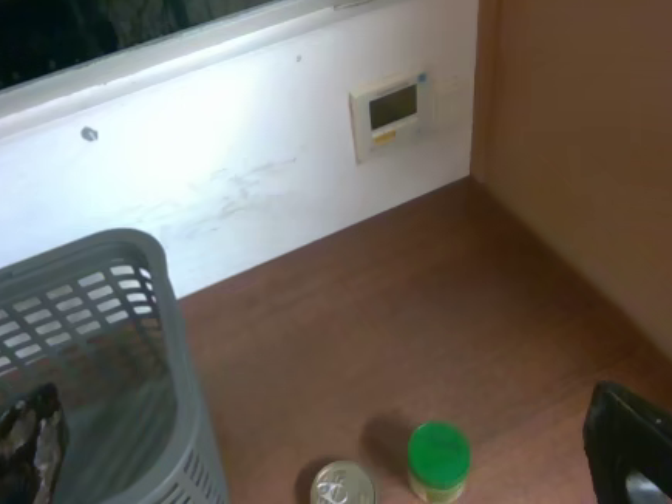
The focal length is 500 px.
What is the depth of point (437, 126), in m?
0.844
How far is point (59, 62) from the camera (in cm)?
54.9
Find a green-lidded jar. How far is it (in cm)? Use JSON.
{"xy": [437, 442], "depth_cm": 54.2}
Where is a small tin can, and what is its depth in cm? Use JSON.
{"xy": [342, 481], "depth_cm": 57.5}
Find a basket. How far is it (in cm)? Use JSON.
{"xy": [67, 323], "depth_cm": 58.8}
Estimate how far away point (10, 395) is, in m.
0.617
